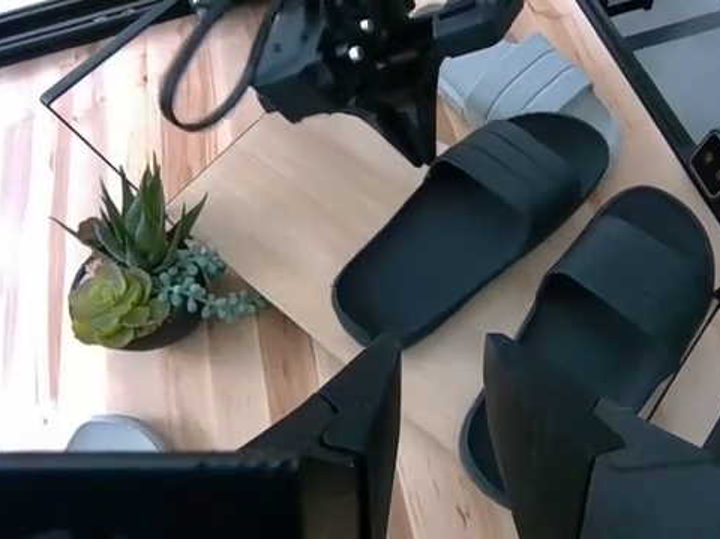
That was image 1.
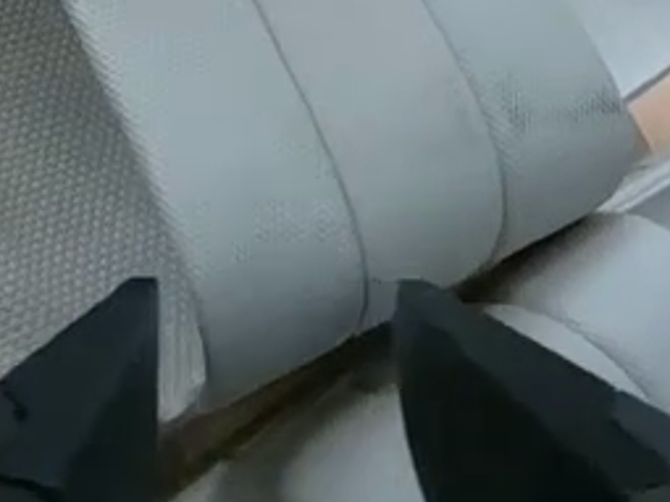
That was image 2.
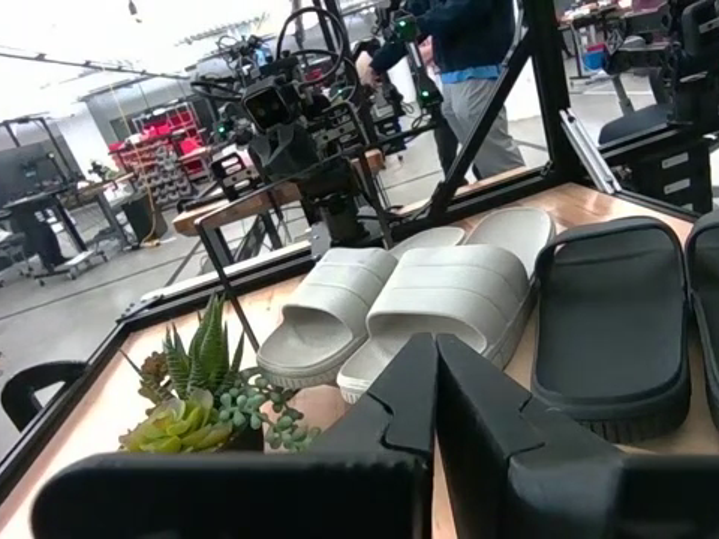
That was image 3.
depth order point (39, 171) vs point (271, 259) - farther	Point (39, 171).
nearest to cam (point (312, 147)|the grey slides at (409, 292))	The grey slides at (409, 292).
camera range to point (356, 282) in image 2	11.5 centimetres.
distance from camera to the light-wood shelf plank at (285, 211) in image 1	41.7 centimetres.
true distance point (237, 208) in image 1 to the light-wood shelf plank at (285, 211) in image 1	4.4 centimetres.
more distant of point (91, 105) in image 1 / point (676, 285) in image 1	Point (91, 105) in image 1.
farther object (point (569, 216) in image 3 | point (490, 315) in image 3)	Point (569, 216) in image 3.
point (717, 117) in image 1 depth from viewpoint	128.9 centimetres.
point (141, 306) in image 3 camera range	82.4 centimetres.
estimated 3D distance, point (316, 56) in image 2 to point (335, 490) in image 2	5.9 centimetres.
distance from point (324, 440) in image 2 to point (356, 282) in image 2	2.6 centimetres.
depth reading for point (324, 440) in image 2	12.7 centimetres.
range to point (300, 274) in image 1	38.9 centimetres.
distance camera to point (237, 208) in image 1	42.8 centimetres.
